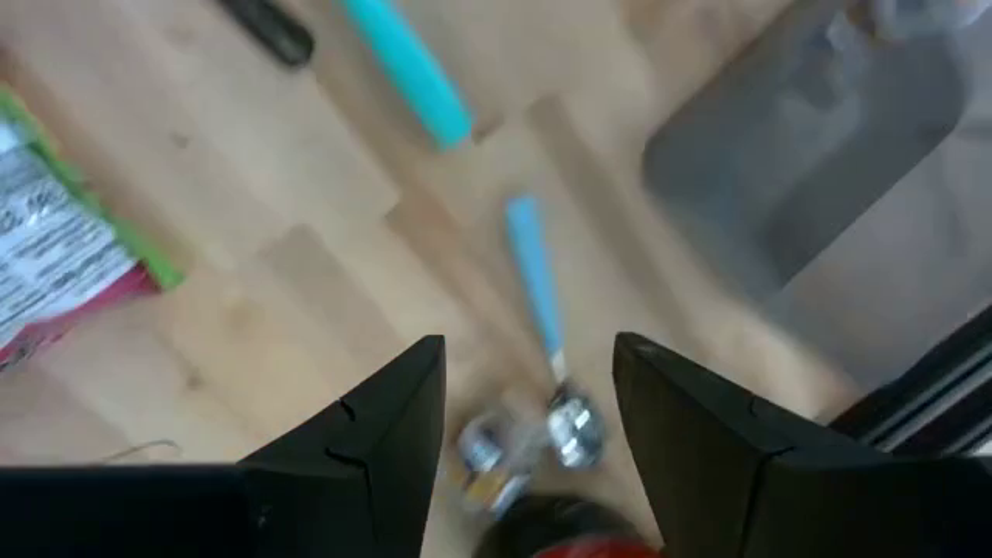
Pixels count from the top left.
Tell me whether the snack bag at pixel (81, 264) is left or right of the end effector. left
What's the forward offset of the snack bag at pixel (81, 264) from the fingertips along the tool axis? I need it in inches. 3
